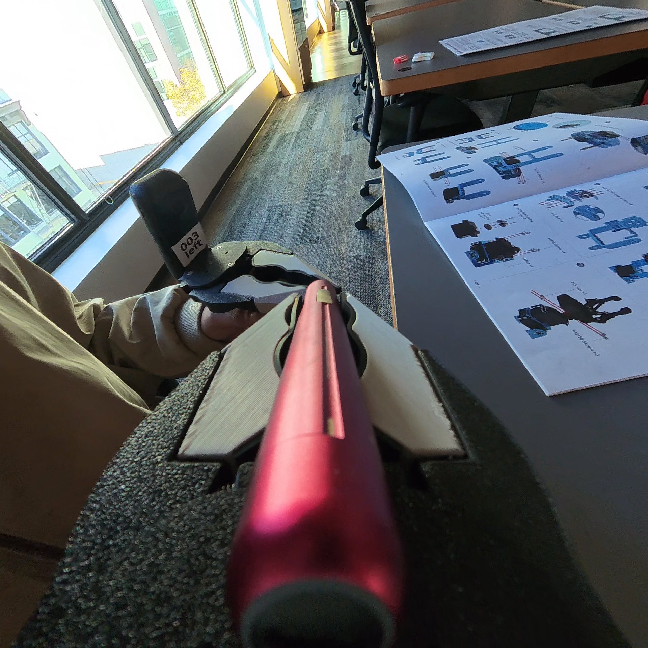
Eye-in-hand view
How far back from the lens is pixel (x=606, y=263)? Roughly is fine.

0.23 m.

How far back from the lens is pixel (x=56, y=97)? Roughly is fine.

1.40 m.

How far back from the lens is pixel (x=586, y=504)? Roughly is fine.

0.14 m.

